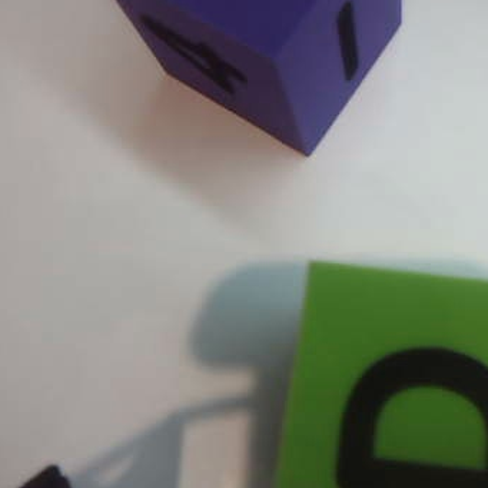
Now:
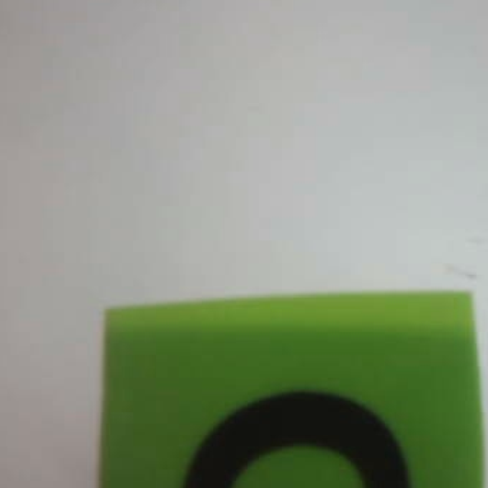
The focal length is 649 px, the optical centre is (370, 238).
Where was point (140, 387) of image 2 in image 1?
moved
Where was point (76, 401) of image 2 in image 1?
out of view
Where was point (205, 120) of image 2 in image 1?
out of view
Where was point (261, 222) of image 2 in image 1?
out of view
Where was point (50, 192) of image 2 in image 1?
out of view
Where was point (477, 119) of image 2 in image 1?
out of view
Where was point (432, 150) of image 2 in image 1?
out of view
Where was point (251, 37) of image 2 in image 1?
out of view
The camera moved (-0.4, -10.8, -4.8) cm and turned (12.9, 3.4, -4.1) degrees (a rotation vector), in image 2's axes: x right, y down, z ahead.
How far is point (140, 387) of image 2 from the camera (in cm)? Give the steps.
In image 1: it moved, so can't triangulate
Depth ~ 8.2 cm
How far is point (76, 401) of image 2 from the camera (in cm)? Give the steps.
In image 1: out of view, so can't triangulate
Depth ~ 25.8 cm
